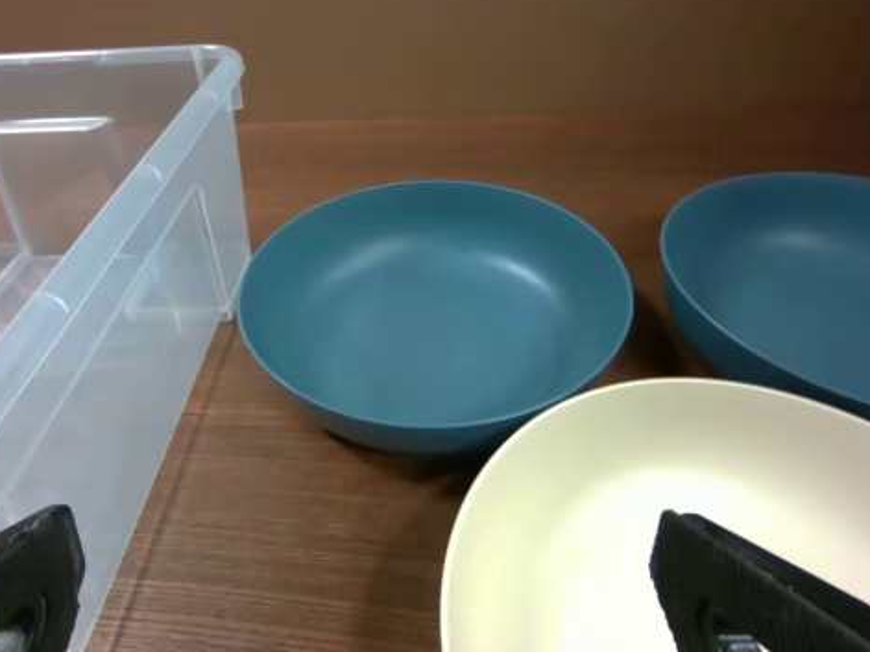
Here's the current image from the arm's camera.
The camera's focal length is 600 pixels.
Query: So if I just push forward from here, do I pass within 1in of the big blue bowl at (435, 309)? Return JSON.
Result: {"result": false}
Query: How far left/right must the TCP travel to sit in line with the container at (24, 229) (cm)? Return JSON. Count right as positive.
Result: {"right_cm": -25.7}
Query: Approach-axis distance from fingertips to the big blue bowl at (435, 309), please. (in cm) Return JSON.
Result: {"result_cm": 25.9}
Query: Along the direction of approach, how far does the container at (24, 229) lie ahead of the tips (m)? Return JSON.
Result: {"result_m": 0.338}
